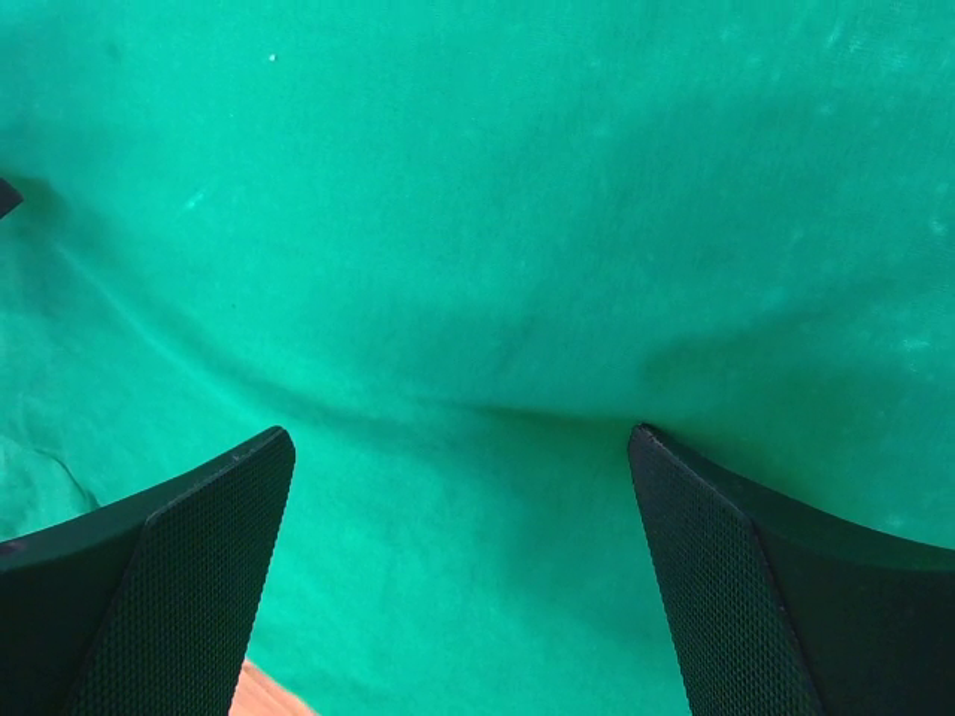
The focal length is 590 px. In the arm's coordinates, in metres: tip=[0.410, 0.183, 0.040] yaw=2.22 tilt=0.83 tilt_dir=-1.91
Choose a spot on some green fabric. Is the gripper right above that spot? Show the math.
Green fabric: pixel (445, 239)
Going straight down, the gripper lands at: (501, 415)
Offset right in the image ≈ -0.017 m
Offset up in the image ≈ 0.049 m
Image right, in the arm's axes = (cos(yaw), sin(yaw)) = (cos(2.22), sin(2.22)) = (-0.605, 0.797)
Image up, in the arm's axes = (-sin(yaw), cos(yaw)) = (-0.797, -0.605)
Move = offset right × image right + offset up × image up = -0.017 × (-0.605, 0.797) + 0.049 × (-0.797, -0.605) = (-0.029, -0.043) m
New position = tip + move = (0.410, 0.183) + (-0.029, -0.043) = (0.381, 0.140) m
Length of the move = √((-0.029)² + (-0.043)²) = 0.052 m
Lined up (within 0.02 m)? 0.052 ≥ 0.02, so no
